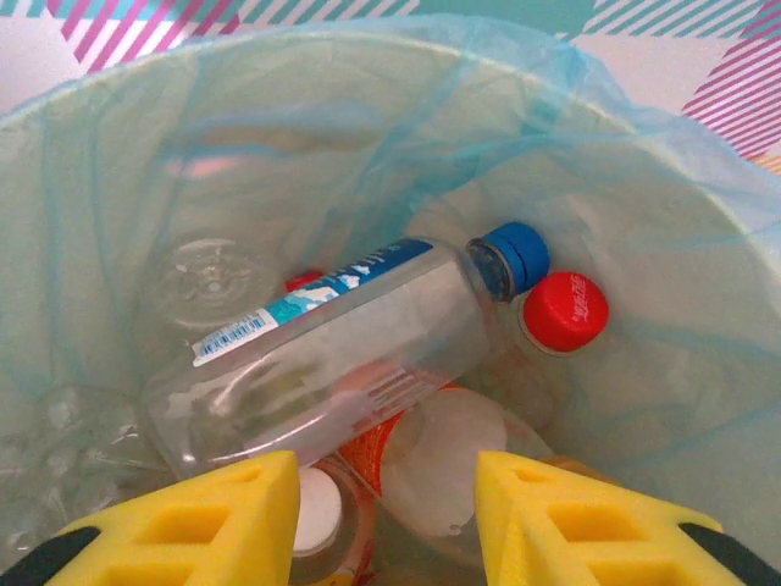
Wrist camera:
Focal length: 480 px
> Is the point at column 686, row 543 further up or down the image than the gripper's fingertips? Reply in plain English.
In the image, the point at column 686, row 543 appears further down.
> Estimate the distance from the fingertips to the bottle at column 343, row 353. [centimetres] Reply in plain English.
The bottle at column 343, row 353 sits 7.0 cm from the gripper's fingertips.
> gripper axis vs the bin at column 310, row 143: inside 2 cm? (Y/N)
N
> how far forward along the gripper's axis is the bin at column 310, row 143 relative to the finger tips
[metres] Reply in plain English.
Looking down the gripper's axis, the fingertips are behind the bin at column 310, row 143 by 0.140 m.
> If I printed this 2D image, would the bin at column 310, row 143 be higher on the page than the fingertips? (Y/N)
Y.
